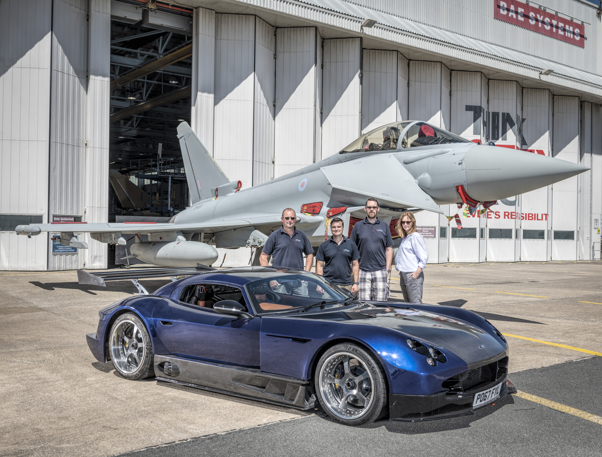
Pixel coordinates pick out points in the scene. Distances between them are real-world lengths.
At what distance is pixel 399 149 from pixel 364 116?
1481cm

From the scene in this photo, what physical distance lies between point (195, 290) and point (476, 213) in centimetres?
2322

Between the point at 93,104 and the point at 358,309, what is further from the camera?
the point at 93,104

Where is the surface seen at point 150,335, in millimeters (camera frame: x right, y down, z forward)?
(-1448, 1028, 4770)

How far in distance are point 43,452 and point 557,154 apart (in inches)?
1347

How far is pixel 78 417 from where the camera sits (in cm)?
379

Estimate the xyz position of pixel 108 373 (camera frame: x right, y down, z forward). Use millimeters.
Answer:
(-1978, 1488, 5086)

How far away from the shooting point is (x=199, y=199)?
15922mm

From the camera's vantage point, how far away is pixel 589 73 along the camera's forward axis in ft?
108

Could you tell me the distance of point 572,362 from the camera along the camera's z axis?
5426mm

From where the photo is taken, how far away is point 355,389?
3.63 meters

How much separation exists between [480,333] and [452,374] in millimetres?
851

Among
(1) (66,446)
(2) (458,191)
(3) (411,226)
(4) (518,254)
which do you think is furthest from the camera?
(4) (518,254)

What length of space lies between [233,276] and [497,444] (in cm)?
268

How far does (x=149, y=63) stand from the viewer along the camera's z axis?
25.1 metres

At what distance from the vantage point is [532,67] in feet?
91.9

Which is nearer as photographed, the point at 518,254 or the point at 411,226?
the point at 411,226

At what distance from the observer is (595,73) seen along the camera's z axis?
33.4 metres

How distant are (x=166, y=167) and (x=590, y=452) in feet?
139

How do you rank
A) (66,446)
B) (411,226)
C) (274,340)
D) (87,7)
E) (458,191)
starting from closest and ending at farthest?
(66,446) < (274,340) < (411,226) < (458,191) < (87,7)

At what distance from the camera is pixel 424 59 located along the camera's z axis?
25922mm

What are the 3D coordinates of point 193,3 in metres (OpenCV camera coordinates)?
(-4.20, -8.80, 19.42)

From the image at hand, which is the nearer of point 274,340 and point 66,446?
point 66,446
